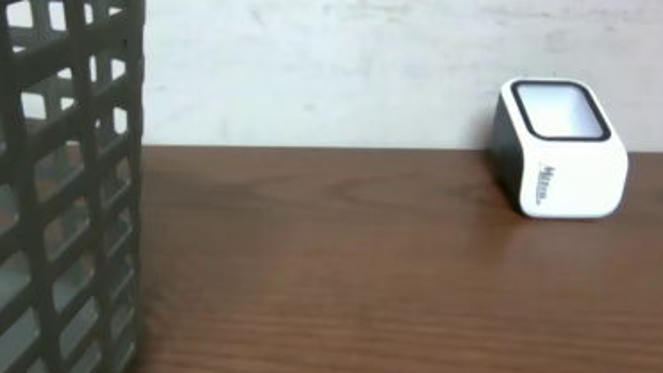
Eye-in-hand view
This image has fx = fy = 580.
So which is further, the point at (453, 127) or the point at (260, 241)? The point at (453, 127)
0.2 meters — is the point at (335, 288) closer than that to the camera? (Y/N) N
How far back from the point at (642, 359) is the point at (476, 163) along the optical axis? 0.242 meters
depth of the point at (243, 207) 0.484 meters
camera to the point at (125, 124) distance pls 0.224 meters
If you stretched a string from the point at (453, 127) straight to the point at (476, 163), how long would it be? 0.054 meters
